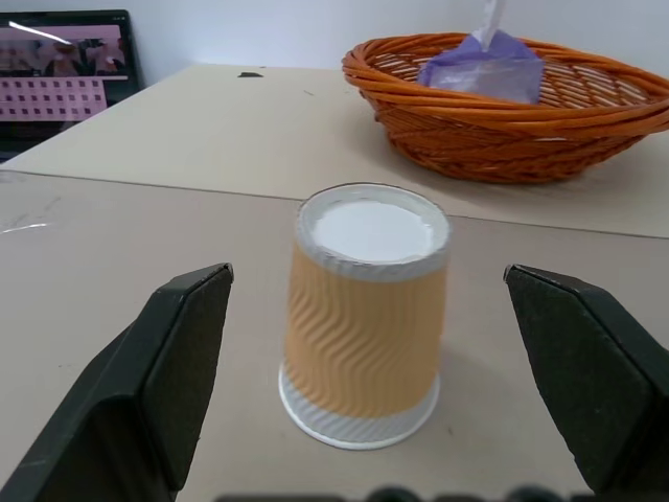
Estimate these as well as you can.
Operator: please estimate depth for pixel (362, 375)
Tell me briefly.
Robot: Depth: 144mm.
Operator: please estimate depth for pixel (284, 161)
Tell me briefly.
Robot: Depth: 362mm.
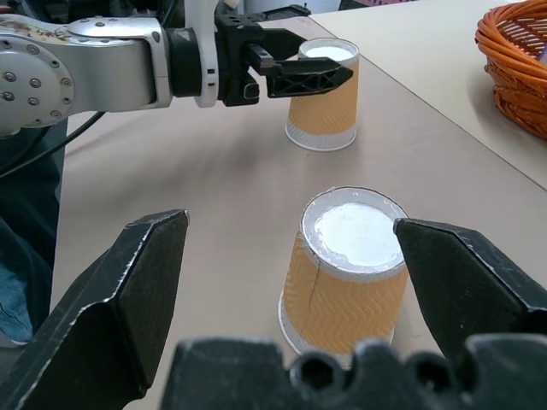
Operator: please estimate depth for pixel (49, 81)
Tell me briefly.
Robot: Depth: 215mm.
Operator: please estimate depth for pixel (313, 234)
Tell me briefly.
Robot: Depth: 162mm.
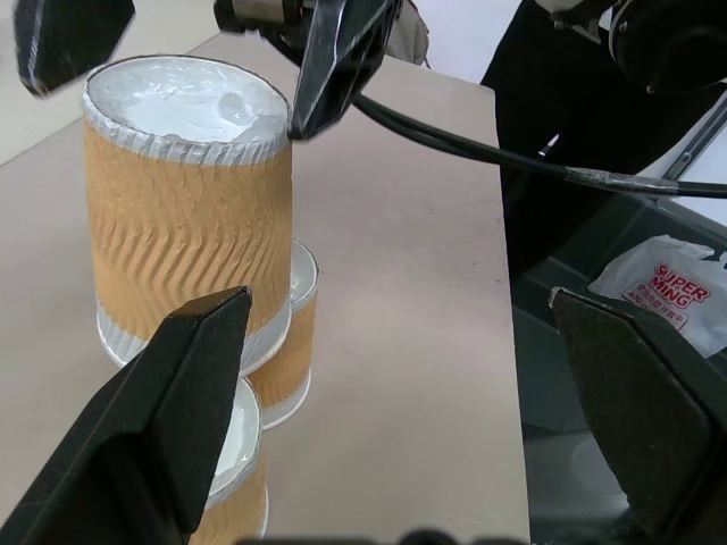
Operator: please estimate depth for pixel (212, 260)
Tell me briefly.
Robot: Depth: 124mm.
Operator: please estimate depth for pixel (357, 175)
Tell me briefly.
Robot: Depth: 428mm.
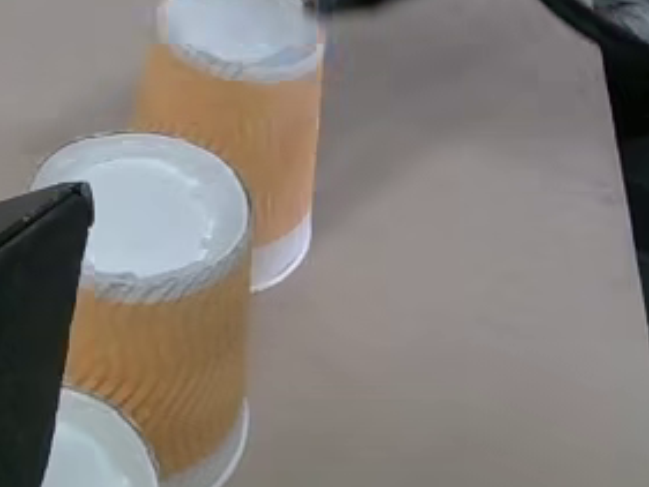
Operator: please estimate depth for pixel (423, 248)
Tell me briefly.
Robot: Depth: 335mm.
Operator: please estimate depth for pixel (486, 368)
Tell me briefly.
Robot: Depth: 301mm.
